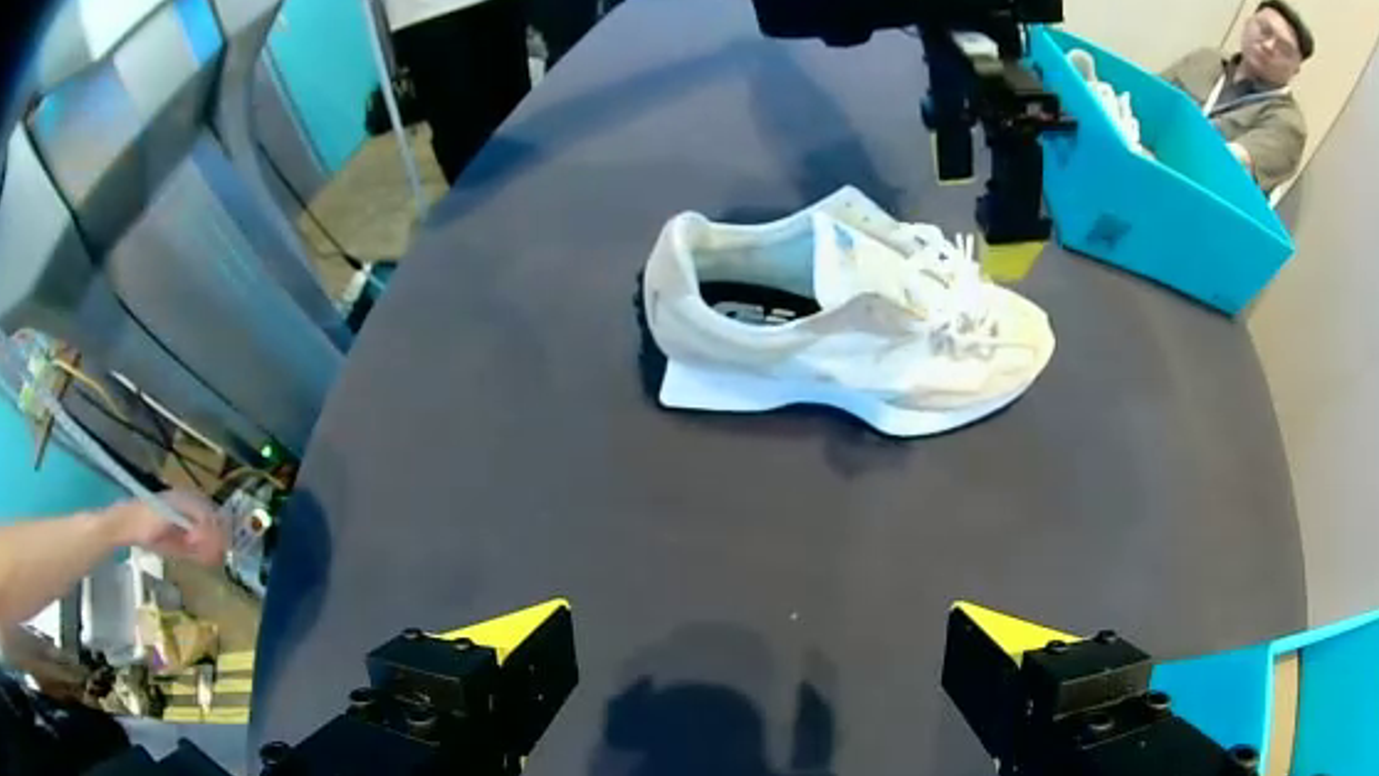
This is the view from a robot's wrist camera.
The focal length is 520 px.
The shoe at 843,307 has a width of 5.2 inches.
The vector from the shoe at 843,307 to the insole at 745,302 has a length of 3.6 inches.
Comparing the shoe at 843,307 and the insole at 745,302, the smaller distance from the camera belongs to the shoe.
